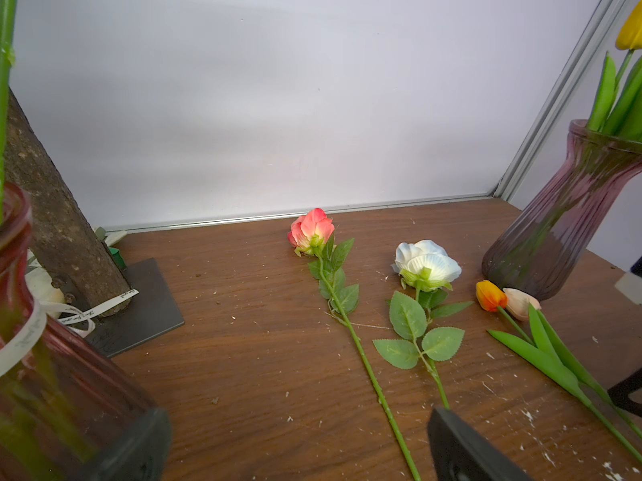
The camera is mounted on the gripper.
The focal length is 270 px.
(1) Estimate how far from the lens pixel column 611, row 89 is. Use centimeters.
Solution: about 34.3 cm
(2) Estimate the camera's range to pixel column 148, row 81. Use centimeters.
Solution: about 38.7 cm
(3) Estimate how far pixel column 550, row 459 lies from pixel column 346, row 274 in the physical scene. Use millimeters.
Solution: about 283 mm
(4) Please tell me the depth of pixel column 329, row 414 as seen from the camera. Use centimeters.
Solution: about 26.1 cm
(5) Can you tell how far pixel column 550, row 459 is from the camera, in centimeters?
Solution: about 26.3 cm
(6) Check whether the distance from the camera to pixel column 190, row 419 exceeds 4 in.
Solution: yes
